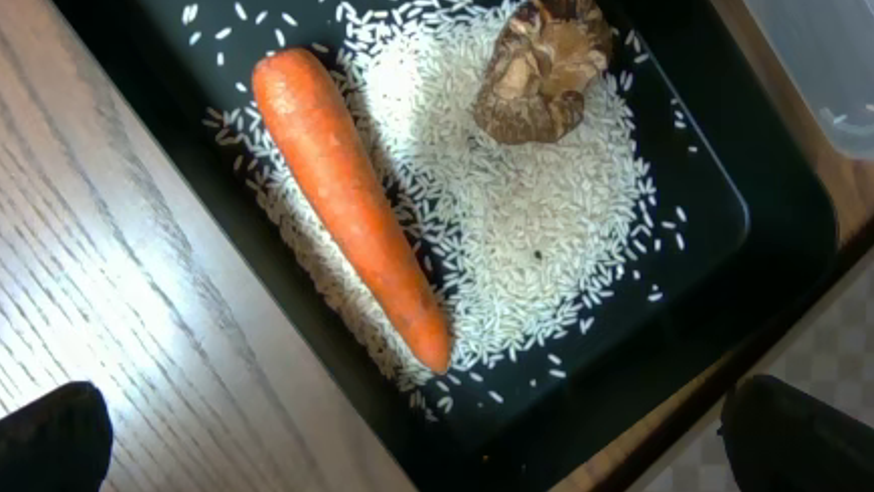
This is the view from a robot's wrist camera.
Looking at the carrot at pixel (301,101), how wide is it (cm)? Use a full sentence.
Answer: The carrot at pixel (301,101) is roughly 2.3 centimetres across.
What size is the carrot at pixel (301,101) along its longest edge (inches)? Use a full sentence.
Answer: Judging from the image, the carrot at pixel (301,101) is about 5.2 inches long.
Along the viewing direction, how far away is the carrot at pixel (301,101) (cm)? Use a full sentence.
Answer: In camera coordinates, the carrot at pixel (301,101) has a depth of 22.7 centimetres.
